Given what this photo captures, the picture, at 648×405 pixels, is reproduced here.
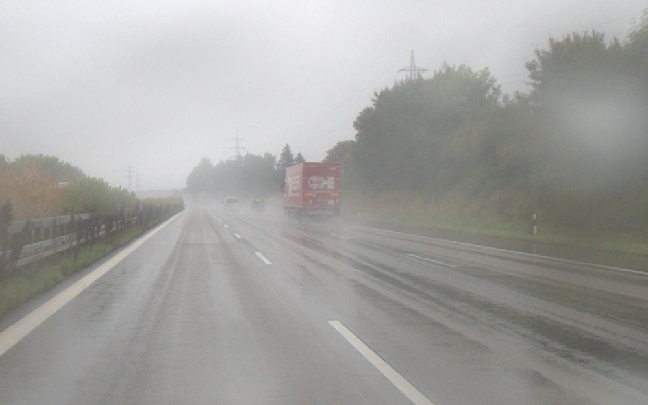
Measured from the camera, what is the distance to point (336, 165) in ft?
232

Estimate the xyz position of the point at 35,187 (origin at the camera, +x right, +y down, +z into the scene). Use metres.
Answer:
(-7.00, -0.35, 24.92)

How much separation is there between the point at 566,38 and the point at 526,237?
1957 cm

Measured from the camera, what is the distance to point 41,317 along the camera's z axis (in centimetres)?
1311

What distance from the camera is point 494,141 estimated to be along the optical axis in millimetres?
73676

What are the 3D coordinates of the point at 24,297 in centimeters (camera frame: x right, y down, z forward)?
(-439, 133, 1504)

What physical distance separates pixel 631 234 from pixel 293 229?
32021mm

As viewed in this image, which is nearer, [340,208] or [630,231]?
[630,231]

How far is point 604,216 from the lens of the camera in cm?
4542

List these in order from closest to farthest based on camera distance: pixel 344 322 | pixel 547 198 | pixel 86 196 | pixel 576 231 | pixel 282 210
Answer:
pixel 344 322, pixel 86 196, pixel 576 231, pixel 547 198, pixel 282 210

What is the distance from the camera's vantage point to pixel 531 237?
147ft

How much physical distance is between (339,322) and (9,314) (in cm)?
421

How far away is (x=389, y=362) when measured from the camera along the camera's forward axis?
9.84m

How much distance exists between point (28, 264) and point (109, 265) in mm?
5883

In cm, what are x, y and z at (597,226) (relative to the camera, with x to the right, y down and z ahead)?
(1156, 99, 4599)

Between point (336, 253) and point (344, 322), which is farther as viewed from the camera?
point (336, 253)

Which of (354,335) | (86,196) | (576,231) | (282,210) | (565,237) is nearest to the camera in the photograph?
(354,335)

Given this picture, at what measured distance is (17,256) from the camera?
15.1 meters

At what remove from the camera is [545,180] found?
2287 inches

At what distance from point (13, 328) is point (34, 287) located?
13.5ft

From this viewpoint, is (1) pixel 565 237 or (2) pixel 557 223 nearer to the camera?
(1) pixel 565 237

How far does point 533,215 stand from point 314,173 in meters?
26.3

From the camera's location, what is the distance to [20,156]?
82.5 ft
